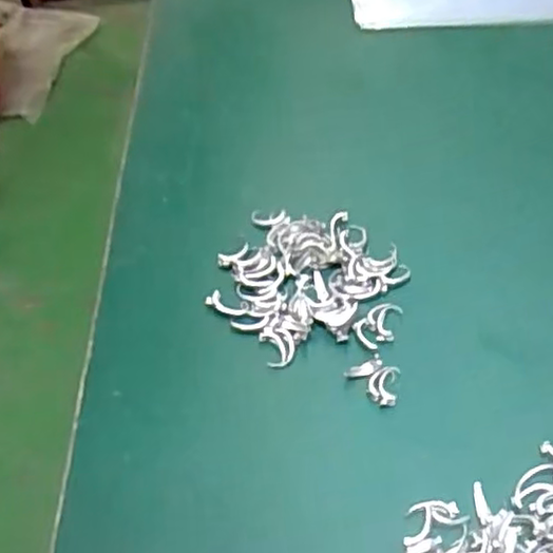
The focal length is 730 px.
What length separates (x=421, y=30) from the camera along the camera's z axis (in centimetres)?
52.7

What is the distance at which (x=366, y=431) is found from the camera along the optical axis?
33.0 cm

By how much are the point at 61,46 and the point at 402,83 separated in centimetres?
148.8

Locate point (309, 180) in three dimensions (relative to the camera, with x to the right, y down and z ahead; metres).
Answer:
(0.020, -0.054, 0.420)

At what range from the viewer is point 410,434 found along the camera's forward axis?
0.326 m

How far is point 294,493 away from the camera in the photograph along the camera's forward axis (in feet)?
1.027

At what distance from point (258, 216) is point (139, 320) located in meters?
0.089

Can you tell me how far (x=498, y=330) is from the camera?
1.192 ft

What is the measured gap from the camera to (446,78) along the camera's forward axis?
1.629ft

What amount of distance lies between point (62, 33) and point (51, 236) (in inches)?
25.07

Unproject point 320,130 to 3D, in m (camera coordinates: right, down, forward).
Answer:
(0.028, -0.087, 0.444)

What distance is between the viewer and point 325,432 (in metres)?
0.331

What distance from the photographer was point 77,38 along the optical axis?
179.3 centimetres

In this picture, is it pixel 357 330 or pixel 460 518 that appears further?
pixel 357 330

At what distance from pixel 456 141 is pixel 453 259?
9.1 cm

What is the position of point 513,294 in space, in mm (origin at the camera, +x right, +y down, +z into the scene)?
(127, 10, 377)

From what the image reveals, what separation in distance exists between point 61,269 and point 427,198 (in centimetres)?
102.6

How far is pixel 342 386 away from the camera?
0.345 metres

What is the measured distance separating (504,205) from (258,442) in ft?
0.666

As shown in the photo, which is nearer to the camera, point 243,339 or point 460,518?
point 460,518
